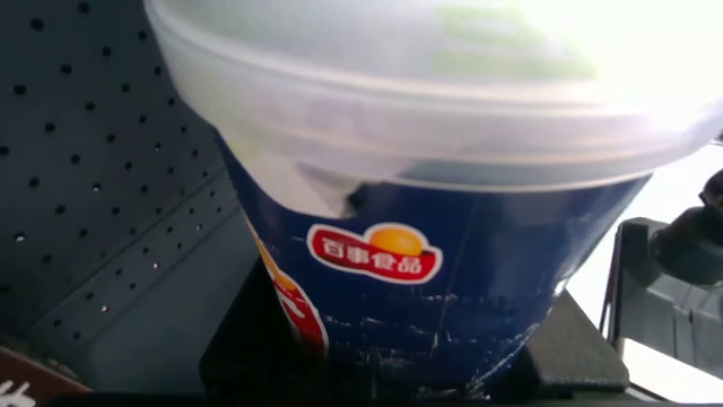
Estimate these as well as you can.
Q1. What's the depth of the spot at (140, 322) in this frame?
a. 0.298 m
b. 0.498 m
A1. a

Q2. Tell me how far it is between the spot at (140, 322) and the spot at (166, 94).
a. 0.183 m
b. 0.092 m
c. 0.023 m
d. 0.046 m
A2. a

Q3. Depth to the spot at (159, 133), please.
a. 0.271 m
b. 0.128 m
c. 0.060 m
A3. a

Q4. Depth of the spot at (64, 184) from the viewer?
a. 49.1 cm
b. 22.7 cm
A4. b

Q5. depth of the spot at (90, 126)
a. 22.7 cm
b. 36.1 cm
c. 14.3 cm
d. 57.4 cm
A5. a

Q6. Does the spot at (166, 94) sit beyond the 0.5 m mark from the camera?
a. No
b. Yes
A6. a

